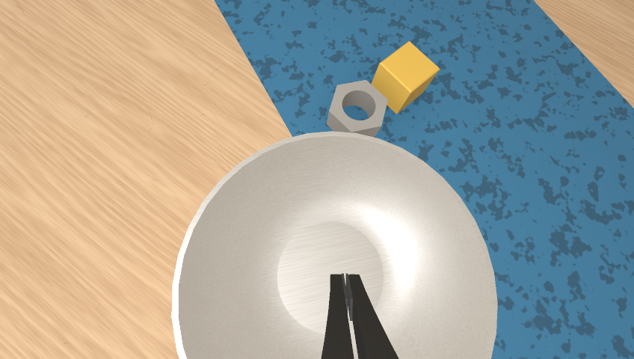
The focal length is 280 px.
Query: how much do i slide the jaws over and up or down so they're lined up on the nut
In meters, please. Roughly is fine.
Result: Right 0.02 metres; up 0.10 metres.
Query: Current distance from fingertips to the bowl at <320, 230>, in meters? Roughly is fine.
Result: 0.06 metres.
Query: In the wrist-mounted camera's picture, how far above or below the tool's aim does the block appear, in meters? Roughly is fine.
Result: Up 0.11 metres.
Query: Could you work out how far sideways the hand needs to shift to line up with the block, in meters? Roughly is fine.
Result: Right 0.05 metres.
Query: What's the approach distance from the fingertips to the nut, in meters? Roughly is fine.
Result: 0.09 metres.
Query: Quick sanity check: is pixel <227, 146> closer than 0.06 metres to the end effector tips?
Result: No.
